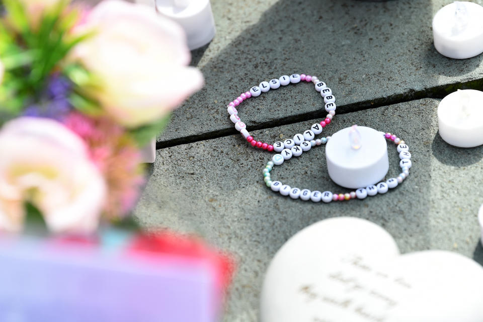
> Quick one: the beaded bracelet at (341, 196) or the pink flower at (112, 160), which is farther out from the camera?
The beaded bracelet is farther.
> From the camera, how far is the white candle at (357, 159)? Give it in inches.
Estimated at 20.9 in.
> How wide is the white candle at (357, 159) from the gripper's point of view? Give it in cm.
I'd put it at 3.7 cm.
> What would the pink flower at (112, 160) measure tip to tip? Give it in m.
Best guess, 0.046 m.
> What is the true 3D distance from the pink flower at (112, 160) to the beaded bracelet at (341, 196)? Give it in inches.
~7.7 in
